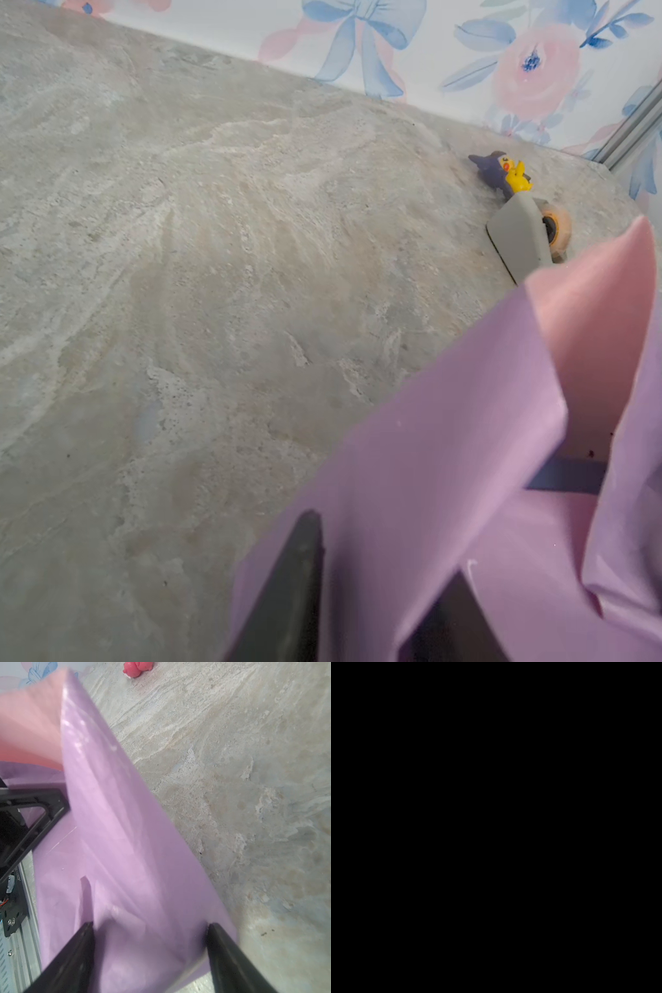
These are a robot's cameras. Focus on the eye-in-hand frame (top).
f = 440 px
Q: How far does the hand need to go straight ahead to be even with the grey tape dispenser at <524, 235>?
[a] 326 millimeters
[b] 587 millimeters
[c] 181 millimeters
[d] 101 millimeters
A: a
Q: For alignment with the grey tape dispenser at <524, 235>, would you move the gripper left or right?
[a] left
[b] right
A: b
